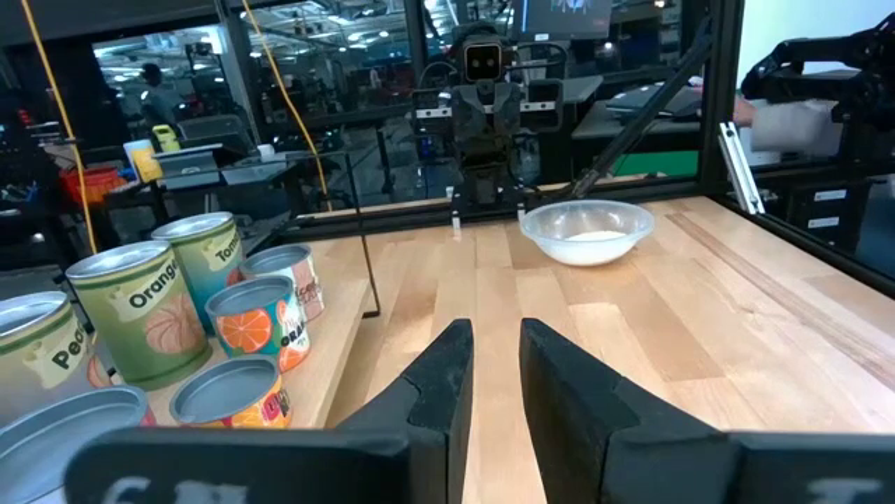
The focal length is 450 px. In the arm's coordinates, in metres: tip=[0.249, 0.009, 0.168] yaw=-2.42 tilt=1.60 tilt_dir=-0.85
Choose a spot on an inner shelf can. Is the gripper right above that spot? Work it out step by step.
Inner shelf can: at (51, 368)
Going straight down, the gripper lands: below the image
Gap right in the image ≈ -0.244 m
Gap up in the image ≈ 0.120 m
Image right, in the arm's axes = (cos(yaw), sin(yaw)) = (cos(-2.42), sin(-2.42)) = (-0.751, -0.661)
Image up, in the arm's axes = (-sin(yaw), cos(yaw)) = (0.661, -0.751)
Move = gap right × image right + gap up × image up = -0.244 × (-0.751, -0.661) + 0.120 × (0.661, -0.751) = (0.263, 0.071) m
New position = tip + move = (0.249, 0.009) + (0.263, 0.071) = (0.512, 0.080) m
Distance to move = √(0.263² + 0.071²) = 0.272 m
Lined up (within 0.02 m)? 0.272 ≥ 0.02, so no
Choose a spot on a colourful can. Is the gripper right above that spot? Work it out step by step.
Colourful can: at (253, 308)
Going straight down, the gripper lands: below the image
Gap right in the image ≈ -0.157 m
Gap up in the image ≈ 0.189 m
Image right, in the arm's axes = (cos(yaw), sin(yaw)) = (cos(-2.42), sin(-2.42)) = (-0.751, -0.661)
Image up, in the arm's axes = (-sin(yaw), cos(yaw)) = (0.661, -0.751)
Move = gap right × image right + gap up × image up = -0.157 × (-0.751, -0.661) + 0.189 × (0.661, -0.751) = (0.243, -0.038) m
New position = tip + move = (0.249, 0.009) + (0.243, -0.038) = (0.492, -0.029) m
Distance to move = √(0.243² + (-0.038)²) = 0.246 m
Lined up (within 0.02 m)? 0.246 ≥ 0.02, so no
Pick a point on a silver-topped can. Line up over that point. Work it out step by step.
Silver-topped can: at (287, 261)
Going straight down, the gripper lands: below the image
Gap right in the image ≈ -0.169 m
Gap up in the image ≈ 0.291 m
Image right, in the arm's axes = (cos(yaw), sin(yaw)) = (cos(-2.42), sin(-2.42)) = (-0.751, -0.661)
Image up, in the arm's axes = (-sin(yaw), cos(yaw)) = (0.661, -0.751)
Move = gap right × image right + gap up × image up = -0.169 × (-0.751, -0.661) + 0.291 × (0.661, -0.751) = (0.319, -0.107) m
New position = tip + move = (0.249, 0.009) + (0.319, -0.107) = (0.568, -0.098) m
Distance to move = √(0.319² + (-0.107)²) = 0.336 m
Lined up before the move (within 0.02 m)? 0.336 ≥ 0.02, so no
